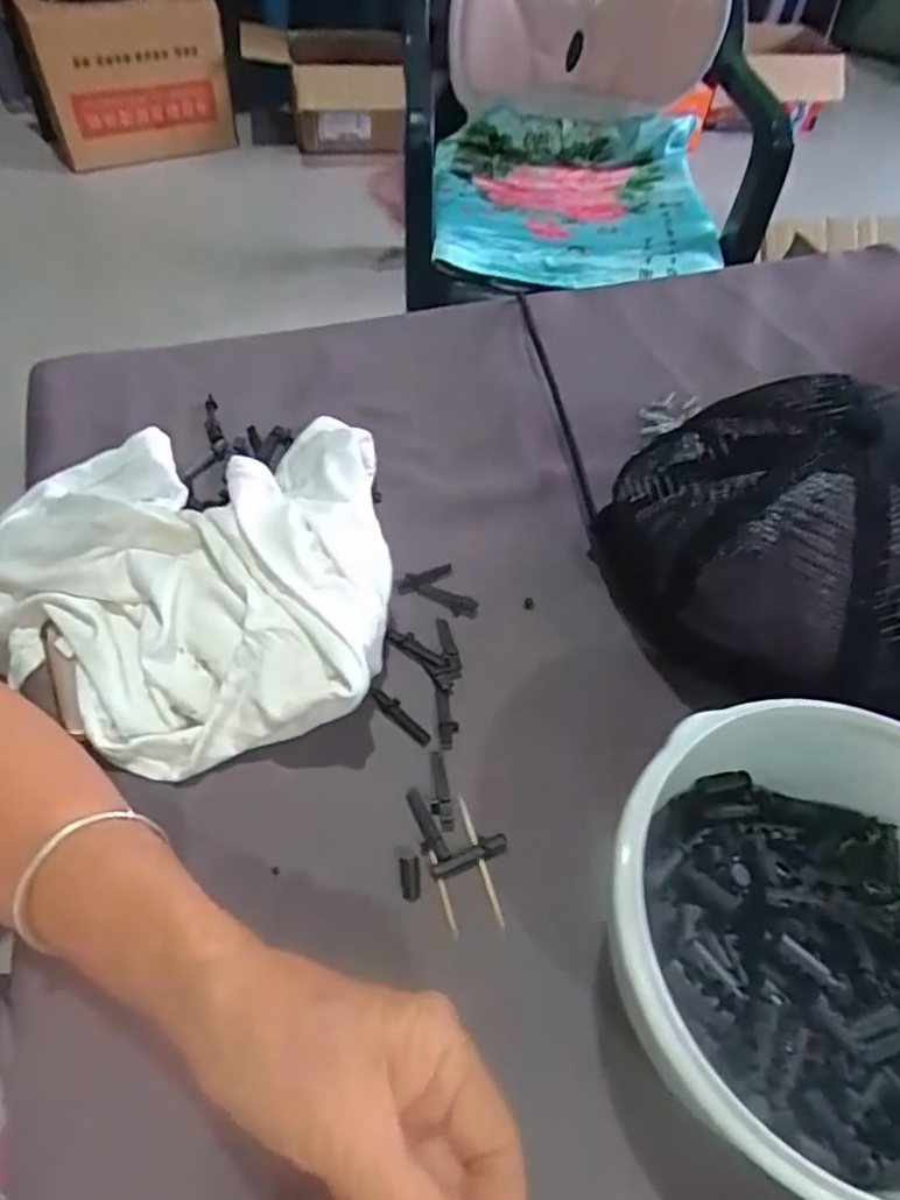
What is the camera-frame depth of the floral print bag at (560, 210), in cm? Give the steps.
Opposite edges: (432, 226), (716, 226)
Physical span across the line of sight ≈ 38.0 cm
Apparent span = 716 - 432 = 284 px
Focal length ≈ 730 px
Depth = focal length · physical span / apparent span = 730 · 38.0 / 284 = 97.7 cm
